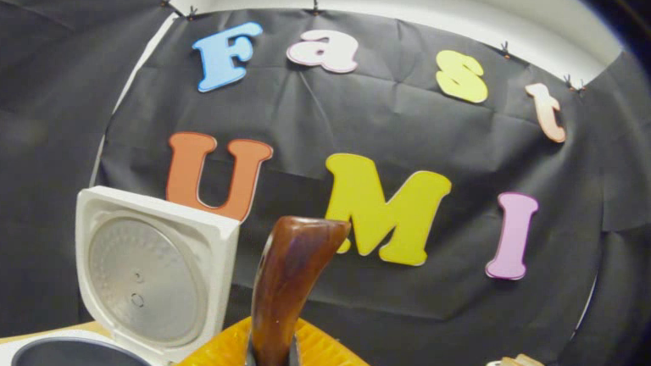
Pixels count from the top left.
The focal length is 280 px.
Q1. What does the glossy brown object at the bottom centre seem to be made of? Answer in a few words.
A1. Polished dark wood

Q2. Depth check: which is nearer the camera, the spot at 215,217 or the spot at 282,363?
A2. The spot at 282,363.

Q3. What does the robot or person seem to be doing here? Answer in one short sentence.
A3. It seems to be handling a brown, handle-like object near an open white appliance.

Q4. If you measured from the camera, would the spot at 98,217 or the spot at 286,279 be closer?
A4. Closer: the spot at 286,279

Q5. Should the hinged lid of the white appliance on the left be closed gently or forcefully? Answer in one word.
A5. Gently

